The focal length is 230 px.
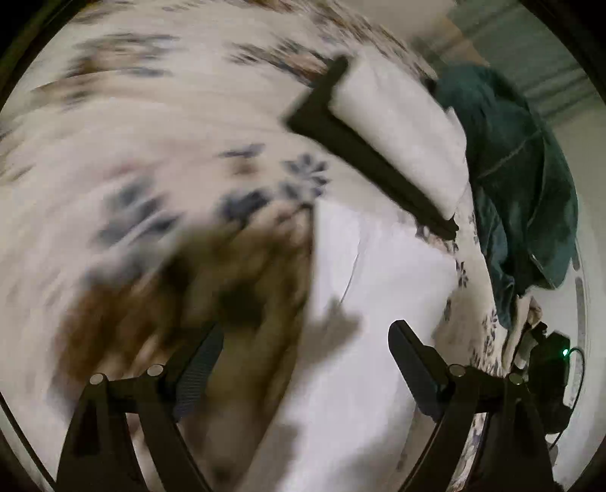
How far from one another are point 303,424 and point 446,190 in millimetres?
308

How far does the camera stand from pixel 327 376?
0.191 meters

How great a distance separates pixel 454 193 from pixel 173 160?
32.2 cm

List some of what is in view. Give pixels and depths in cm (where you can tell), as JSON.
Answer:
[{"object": "crumpled dark teal cloth", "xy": [522, 182]}, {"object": "white garment", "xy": [363, 341], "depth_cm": 22.1}, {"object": "cream floral bedspread", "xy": [158, 125], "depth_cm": 16.4}]

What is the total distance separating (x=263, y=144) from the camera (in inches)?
8.44

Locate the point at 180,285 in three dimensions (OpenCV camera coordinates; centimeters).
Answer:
(-9.1, 2.3, 15.2)

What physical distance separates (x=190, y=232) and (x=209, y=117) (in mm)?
125

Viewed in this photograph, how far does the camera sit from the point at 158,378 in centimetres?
6.3

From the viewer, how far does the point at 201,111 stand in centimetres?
18.8

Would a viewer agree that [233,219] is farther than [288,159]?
No

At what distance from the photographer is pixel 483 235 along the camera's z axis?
0.414 metres

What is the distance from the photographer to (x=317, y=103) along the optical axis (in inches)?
8.32

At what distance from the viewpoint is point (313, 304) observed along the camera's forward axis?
20.4 centimetres

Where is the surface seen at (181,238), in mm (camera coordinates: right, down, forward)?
(-94, -12, 159)

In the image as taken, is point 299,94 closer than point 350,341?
No

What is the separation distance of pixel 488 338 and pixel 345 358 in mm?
435

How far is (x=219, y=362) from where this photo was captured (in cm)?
15.2

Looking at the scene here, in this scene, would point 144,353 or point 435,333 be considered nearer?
point 144,353
